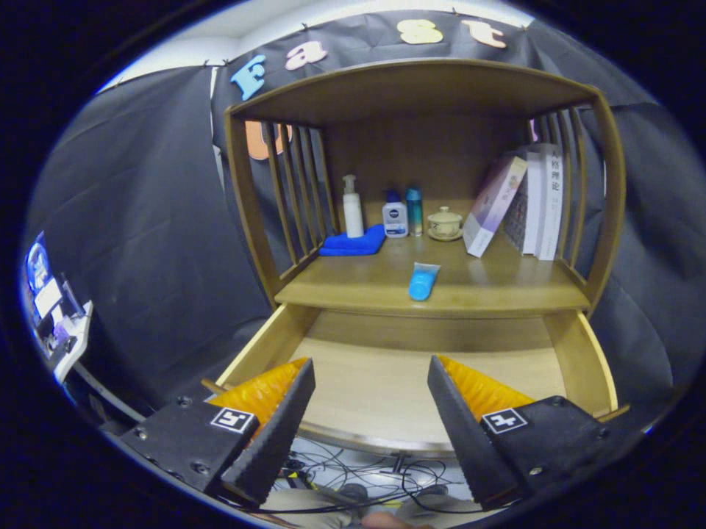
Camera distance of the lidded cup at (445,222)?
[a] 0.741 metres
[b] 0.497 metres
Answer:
b
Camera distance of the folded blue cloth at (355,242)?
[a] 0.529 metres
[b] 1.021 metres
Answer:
a
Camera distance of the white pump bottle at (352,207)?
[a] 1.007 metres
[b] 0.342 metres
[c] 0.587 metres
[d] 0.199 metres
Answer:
c
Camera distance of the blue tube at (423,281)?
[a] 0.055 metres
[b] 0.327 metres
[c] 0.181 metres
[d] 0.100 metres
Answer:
b
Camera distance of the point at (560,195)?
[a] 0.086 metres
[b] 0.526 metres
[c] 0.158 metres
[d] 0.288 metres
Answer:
d
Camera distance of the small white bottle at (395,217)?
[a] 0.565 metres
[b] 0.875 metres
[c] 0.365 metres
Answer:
a
